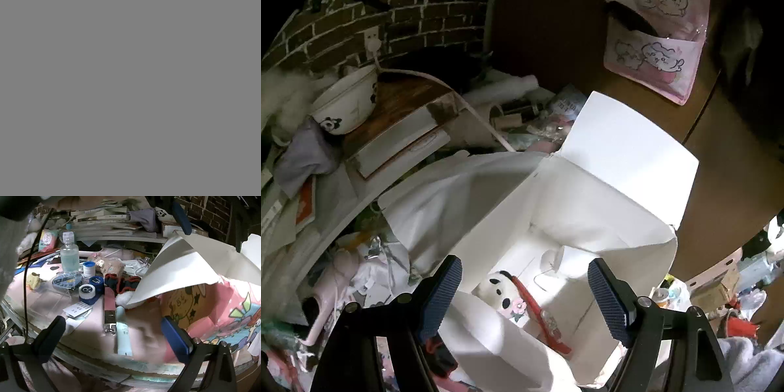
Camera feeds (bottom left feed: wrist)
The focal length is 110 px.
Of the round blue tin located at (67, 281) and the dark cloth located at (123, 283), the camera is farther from the round blue tin.
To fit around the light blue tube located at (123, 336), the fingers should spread 1.7 cm.
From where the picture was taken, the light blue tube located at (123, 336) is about 14.4 cm away.
